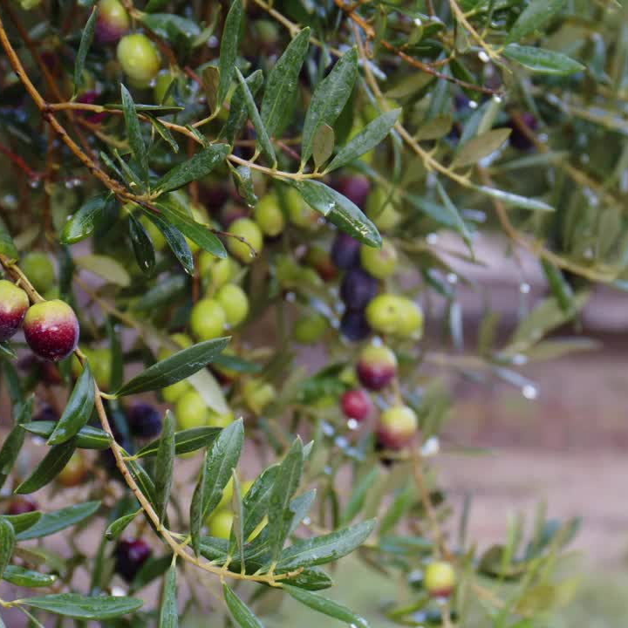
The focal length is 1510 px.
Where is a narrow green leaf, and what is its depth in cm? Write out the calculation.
Pixel: (215, 474)
Edges: (191, 539), (239, 419)
Apparent span = √((239 - 191)² + (539 - 419)²) = 129 px
True span ≈ 4.1 cm
Depth = focal length · true span / apparent span = 1510 · 4.1 / 129 = 48.0 cm
